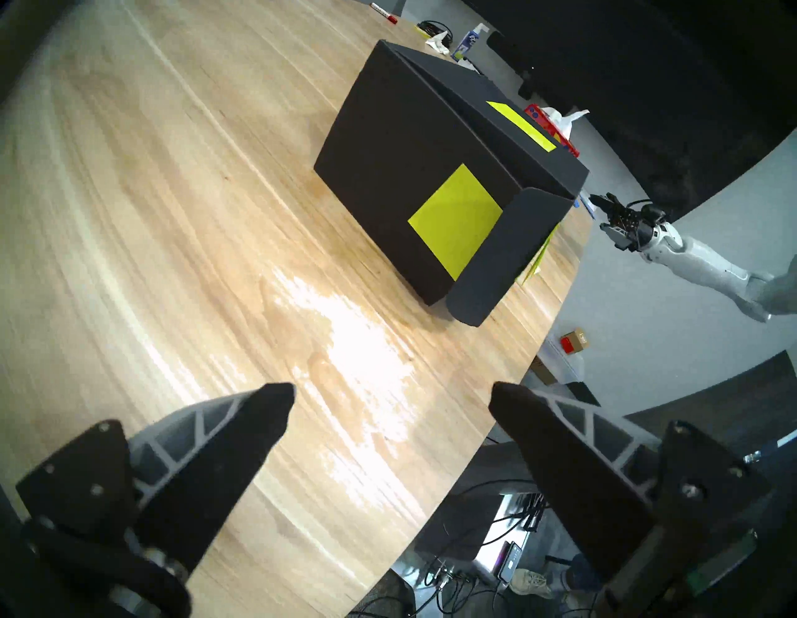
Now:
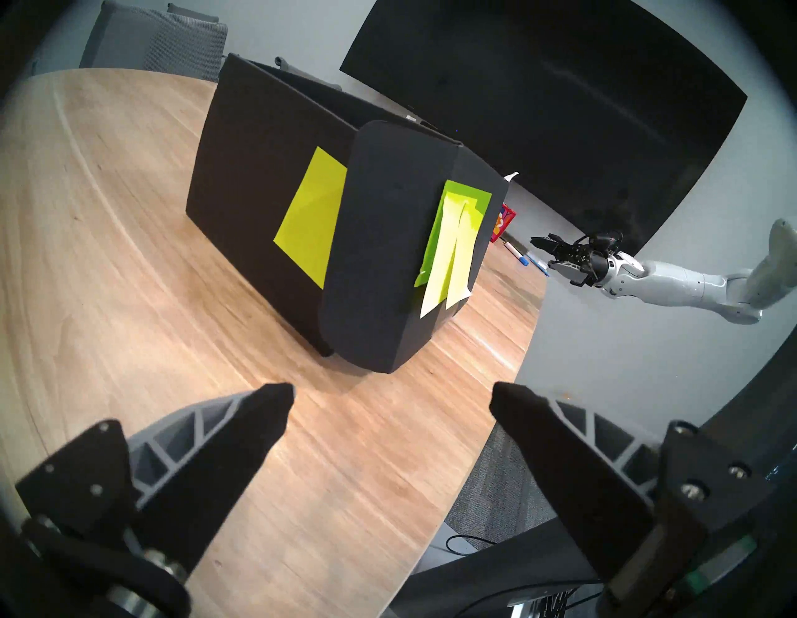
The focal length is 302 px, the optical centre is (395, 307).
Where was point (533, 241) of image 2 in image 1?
[592, 198]
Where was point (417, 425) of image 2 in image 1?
[483, 359]
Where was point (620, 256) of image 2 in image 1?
[665, 227]
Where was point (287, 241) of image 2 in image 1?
[421, 225]
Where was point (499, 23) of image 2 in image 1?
out of view
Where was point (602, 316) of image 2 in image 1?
[634, 264]
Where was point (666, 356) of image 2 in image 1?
[682, 316]
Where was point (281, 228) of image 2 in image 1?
[416, 214]
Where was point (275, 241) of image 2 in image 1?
[410, 222]
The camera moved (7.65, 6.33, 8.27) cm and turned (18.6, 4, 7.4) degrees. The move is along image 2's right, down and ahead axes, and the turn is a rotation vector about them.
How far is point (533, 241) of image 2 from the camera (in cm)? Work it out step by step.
Match in image 1: (592, 198)
Lens distortion: too large to triangulate
Estimated depth ≈ 63.4 cm
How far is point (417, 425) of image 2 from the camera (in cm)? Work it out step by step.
Match in image 1: (483, 359)
Lens distortion: small
With the camera's turn undone = (483, 359) rotated by (-18.6, -4, -7.4) degrees = (482, 455)
Disparity in x = 482 − 417 = 65 px
Pixels from centre = 482 − 395 = 87 px
Depth = (focal length × move right − pixels from centre × move ahead) ÷ disparity = (302 × 7.65 − 87 × 8.27) ÷ 65 = (2310.3 − 719.49) ÷ 65 = 1590.81 ÷ 65 = 24.5 cm
